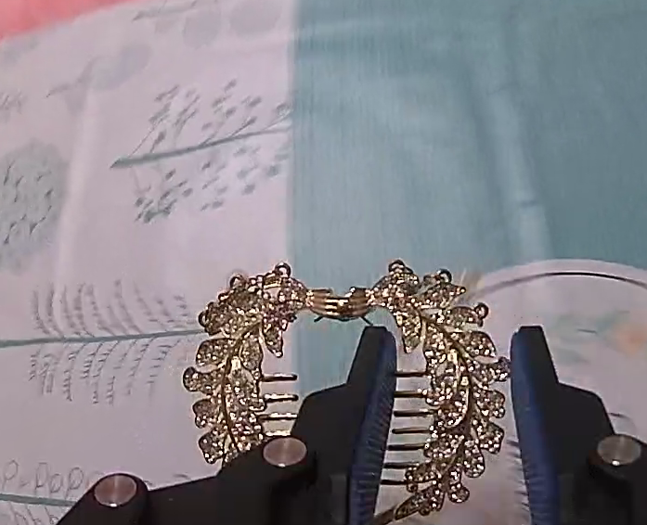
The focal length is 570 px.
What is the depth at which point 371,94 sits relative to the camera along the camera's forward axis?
0.295m

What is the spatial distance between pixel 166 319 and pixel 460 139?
0.564ft

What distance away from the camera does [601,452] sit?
74 millimetres

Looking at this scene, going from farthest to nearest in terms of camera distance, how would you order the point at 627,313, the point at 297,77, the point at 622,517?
the point at 297,77
the point at 627,313
the point at 622,517

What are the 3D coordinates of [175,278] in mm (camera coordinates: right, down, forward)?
(-74, 9, 279)

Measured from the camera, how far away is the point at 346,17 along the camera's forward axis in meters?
0.318

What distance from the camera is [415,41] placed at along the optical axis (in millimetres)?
303

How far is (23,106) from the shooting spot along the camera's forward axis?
1.136 ft

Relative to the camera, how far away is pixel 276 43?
12.61 inches

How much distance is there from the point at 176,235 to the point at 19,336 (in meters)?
0.112

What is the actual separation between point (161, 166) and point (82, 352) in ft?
0.356

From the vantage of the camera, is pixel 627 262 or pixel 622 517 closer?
pixel 622 517

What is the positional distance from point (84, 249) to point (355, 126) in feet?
0.537

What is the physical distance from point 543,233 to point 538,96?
79 mm

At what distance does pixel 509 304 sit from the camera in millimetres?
244

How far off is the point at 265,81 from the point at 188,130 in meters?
0.052

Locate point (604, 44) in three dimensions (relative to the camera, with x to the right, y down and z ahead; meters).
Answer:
(0.158, -0.125, 0.280)

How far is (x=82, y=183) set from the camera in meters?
0.312

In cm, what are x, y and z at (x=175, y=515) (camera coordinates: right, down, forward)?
(-2.3, 3.6, 7.4)

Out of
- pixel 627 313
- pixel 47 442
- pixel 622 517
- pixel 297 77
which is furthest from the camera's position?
pixel 297 77

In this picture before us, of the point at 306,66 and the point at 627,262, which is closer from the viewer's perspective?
the point at 627,262

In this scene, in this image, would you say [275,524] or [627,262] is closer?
[275,524]

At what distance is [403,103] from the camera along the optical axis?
0.949 ft
